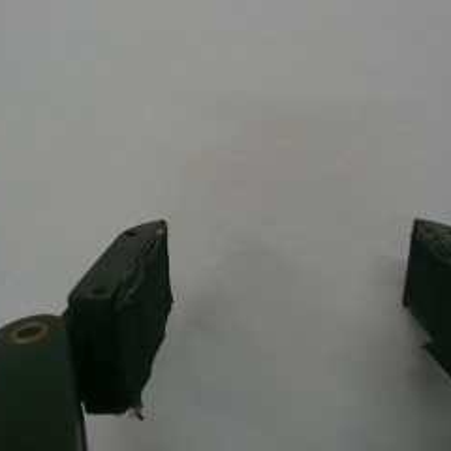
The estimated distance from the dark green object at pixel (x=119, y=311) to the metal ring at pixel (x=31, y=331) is 1.7 cm.
